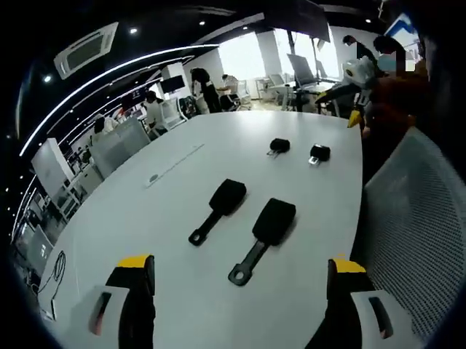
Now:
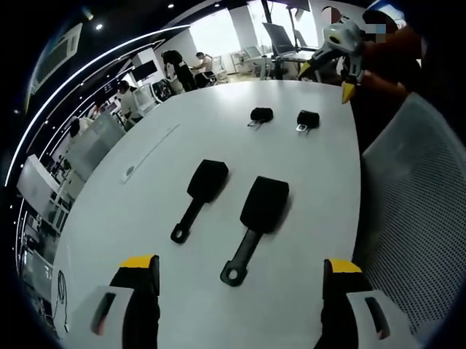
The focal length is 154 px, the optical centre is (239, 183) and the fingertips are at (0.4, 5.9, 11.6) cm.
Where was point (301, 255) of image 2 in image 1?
[300, 266]
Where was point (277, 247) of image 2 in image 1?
[280, 257]
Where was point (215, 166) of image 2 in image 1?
[235, 186]
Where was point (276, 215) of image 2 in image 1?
[282, 231]
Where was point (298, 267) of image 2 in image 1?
[297, 275]
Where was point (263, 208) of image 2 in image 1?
[273, 223]
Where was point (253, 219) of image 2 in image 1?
[263, 232]
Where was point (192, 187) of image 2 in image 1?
[213, 200]
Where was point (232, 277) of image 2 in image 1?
[238, 277]
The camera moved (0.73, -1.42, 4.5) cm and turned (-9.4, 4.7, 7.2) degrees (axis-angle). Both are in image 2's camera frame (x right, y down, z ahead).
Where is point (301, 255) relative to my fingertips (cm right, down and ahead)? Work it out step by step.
Match in image 1: (300, 266)
Lens distortion: too large to triangulate
Estimated depth ≈ 17.0 cm
Right of the camera ≈ 7.9 cm
Down from the camera ≈ 9.2 cm
From the fingertips = (right, down, depth) − fingertips = (7.9, 9.2, 17.0) − (0.4, 5.9, 11.6) = (7.5, 3.3, 5.4) cm
Would the fingertips close on that exact spot? no
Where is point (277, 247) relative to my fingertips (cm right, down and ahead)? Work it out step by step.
Match in image 1: (280, 257)
Lens distortion: too large to triangulate
Estimated depth ≈ 18.6 cm
Right of the camera ≈ 4.9 cm
Down from the camera ≈ 8.4 cm
From the fingertips = (right, down, depth) − fingertips = (4.9, 8.4, 18.6) − (0.4, 5.9, 11.6) = (4.5, 2.5, 7.0) cm
Would the fingertips close on that exact spot? no
